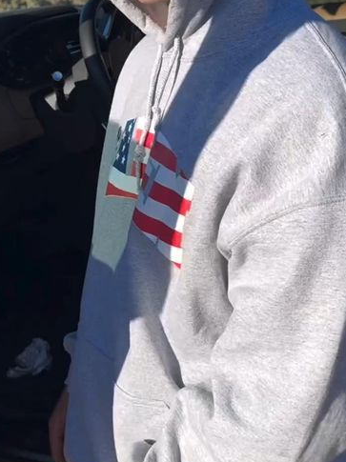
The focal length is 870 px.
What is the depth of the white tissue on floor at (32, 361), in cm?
232.0
